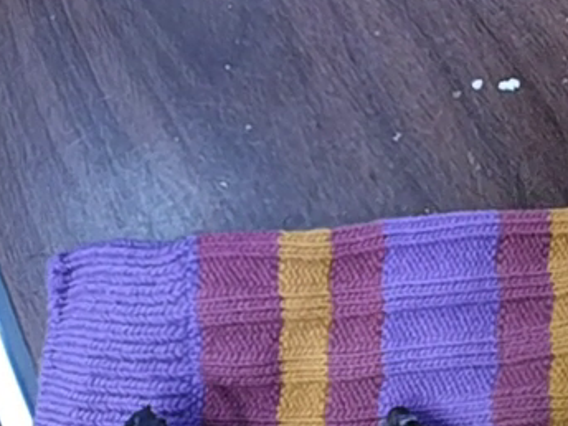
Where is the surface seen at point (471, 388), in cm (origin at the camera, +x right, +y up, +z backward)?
(3.3, -3.1, -9.2)

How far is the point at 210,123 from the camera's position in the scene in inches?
4.85

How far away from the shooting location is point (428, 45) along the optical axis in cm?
11.7

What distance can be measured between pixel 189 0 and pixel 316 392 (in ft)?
0.32

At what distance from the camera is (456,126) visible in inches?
4.40

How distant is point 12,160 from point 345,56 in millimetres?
88

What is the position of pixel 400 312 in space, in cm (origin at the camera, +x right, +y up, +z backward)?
(2.1, -1.8, -9.8)

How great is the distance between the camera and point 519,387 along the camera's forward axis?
0.296ft

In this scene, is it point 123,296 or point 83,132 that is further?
point 83,132

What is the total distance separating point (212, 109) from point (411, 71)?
0.04 metres

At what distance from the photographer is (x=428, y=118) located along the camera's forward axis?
0.373 feet

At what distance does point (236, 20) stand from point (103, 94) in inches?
1.48

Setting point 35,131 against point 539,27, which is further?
point 35,131

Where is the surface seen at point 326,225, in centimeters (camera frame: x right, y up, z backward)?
(0.8, -0.3, -11.3)

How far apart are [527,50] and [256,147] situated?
0.06 m

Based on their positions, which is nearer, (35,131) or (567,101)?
(567,101)

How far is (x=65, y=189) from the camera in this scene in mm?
127

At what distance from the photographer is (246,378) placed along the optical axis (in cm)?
9.8

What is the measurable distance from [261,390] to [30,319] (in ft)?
0.20

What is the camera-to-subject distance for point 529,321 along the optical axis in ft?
0.30

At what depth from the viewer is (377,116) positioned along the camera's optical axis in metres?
0.12
